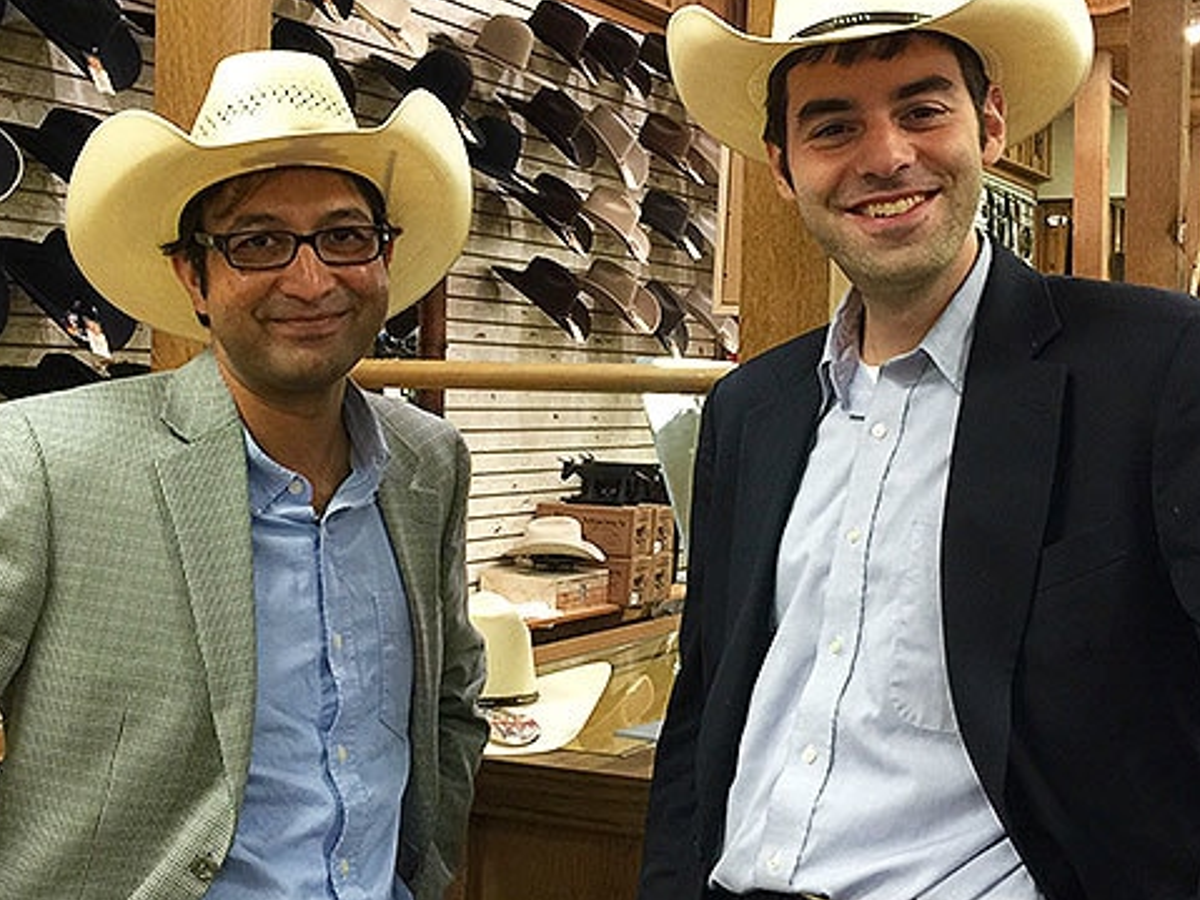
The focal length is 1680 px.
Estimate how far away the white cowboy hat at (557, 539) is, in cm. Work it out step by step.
Endpoints: (509, 552), (606, 556)
Physical size ≈ 37.0 cm
Apparent size = sqrt((606 - 509)^2 + (556 - 552)^2) = 97 px
Depth = focal length * physical size / apparent size = 1680 * 37.0 / 97 = 640.8 cm
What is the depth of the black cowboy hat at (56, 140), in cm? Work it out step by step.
Endpoints: (0, 122), (74, 163)
Physical size ≈ 22.6 cm
Apparent size = sqrt((74 - 0)^2 + (163 - 122)^2) = 85 px
Depth = focal length * physical size / apparent size = 1680 * 22.6 / 85 = 446.7 cm
